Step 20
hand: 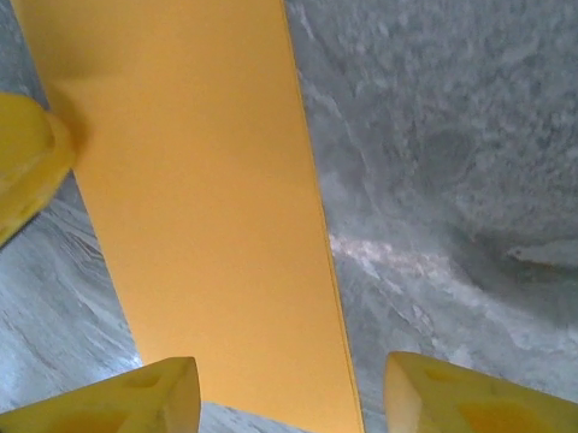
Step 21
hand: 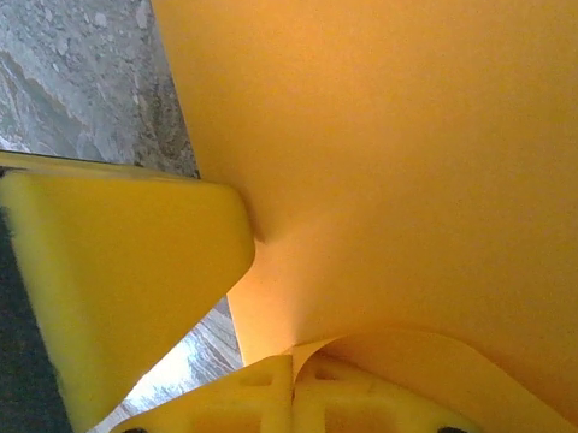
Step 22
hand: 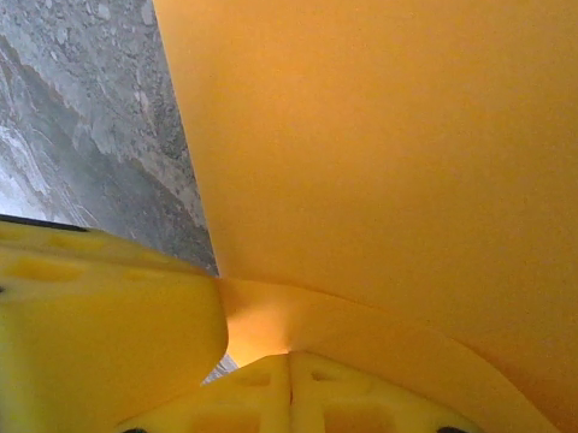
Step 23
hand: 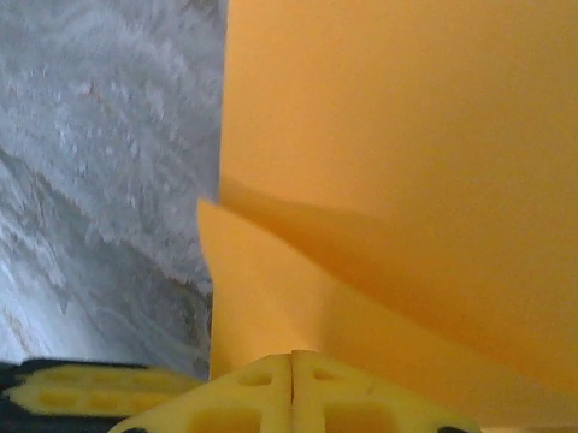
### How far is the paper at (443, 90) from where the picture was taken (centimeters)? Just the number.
8.0

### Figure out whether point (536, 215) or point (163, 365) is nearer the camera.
point (536, 215)

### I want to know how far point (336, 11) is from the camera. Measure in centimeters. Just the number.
8.9

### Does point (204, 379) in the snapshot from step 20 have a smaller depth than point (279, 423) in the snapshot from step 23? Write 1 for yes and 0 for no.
0

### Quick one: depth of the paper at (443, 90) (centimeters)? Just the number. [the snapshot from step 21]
5.3

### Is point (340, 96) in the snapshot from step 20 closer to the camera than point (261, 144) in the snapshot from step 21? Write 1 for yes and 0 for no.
0

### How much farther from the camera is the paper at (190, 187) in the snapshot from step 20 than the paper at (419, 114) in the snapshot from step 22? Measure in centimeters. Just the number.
8.4

